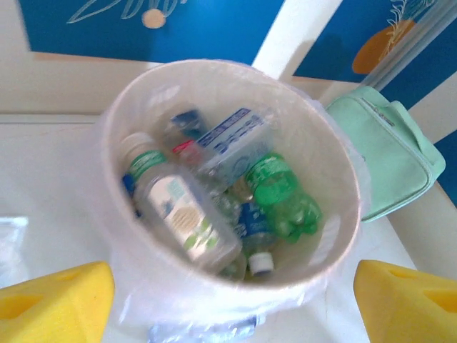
[request] How far off is the bottle at [181, 216] from whoever took this picture?
[reply] 9.4 inches.
[request] Estimate depth: the bin.
[reply] 9.0 inches.
[request] how wide the bin is?
[reply] 10.7 inches.
[request] Does the bottle at [181, 216] stretch wider than 1 inch?
[reply] Yes.
[request] Estimate how far the bin at [159, 289] lies from the bottle at [181, 216] in the physical scene.
[reply] 2.4 inches.
